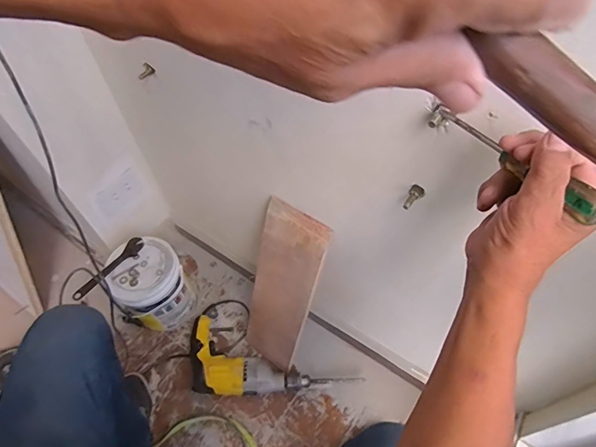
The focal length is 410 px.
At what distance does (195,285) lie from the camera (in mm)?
1166

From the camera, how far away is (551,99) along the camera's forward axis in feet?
0.481

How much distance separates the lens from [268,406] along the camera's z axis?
0.978 metres

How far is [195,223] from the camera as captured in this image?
1034mm

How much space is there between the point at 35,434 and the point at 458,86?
2.053ft

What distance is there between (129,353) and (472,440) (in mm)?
972

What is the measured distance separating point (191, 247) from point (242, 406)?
46.3 cm

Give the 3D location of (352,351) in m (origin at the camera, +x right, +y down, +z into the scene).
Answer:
(0.136, 0.320, 1.027)

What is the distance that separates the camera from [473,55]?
14.2cm

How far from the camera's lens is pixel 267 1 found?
0.099 meters

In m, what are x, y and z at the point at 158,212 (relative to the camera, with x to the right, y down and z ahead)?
(-0.388, -0.031, 1.147)

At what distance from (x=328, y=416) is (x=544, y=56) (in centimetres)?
96.4

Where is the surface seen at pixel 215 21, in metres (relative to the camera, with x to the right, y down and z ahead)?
(-0.020, -0.050, 0.102)

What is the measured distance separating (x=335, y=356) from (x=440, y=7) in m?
1.006

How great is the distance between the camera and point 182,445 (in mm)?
943

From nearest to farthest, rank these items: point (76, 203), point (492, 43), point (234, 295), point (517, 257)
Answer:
point (492, 43)
point (517, 257)
point (76, 203)
point (234, 295)

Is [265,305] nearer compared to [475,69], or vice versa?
[475,69]

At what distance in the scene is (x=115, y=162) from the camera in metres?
0.945

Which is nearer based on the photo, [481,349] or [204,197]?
[481,349]

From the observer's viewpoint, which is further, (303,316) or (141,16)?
(303,316)

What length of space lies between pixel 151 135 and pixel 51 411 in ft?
1.900

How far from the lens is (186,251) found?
3.948 ft

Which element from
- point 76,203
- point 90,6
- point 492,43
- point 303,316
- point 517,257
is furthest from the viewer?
point 76,203
